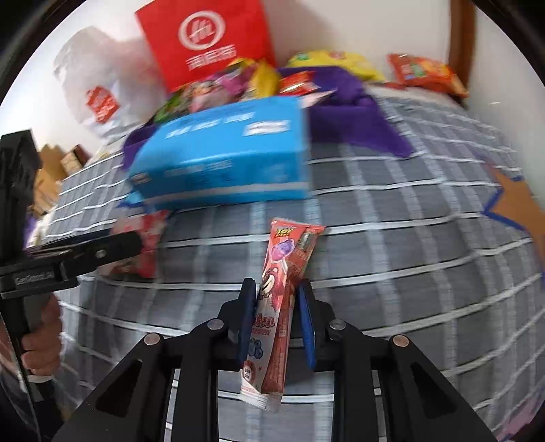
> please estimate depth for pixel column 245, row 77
25.6 cm.
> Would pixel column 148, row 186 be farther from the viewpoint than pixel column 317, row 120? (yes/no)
No.
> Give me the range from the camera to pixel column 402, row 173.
16.5 cm.
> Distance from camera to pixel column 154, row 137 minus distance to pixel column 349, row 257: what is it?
3.0 cm.
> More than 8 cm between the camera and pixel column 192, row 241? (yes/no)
Yes.
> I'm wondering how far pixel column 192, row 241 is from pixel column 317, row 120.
16.2 cm.
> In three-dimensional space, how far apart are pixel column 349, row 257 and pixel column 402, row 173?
10.3 cm.
